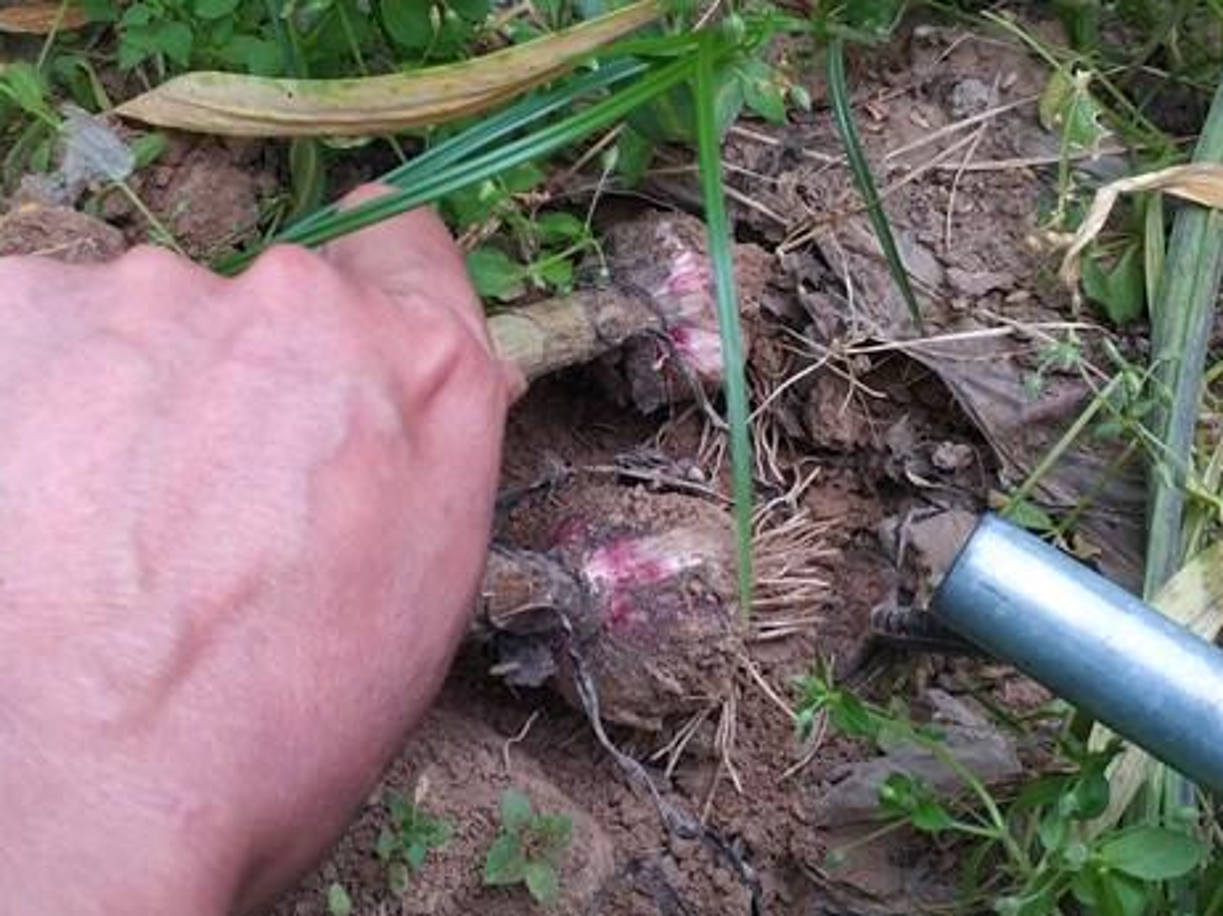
Question: I want to know how far the metal tool at 1184,700 is from the camera.
Answer: 41.3 centimetres

Question: I want to know how far the metal tool at 1184,700 is from the yellowed leaf at 377,91.
Answer: 17.0 centimetres

Question: Tell me the distance from the viewpoint to the yellowed leaf at 377,91.
Answer: 46.4 centimetres

